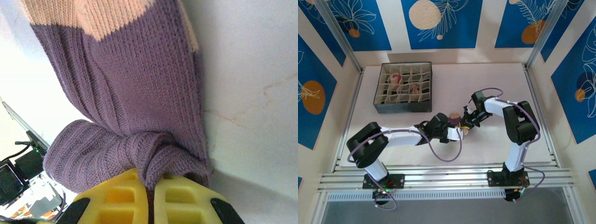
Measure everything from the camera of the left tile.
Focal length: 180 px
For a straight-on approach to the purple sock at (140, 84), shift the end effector 0.4 centimetres to the left and 4.9 centimetres up.
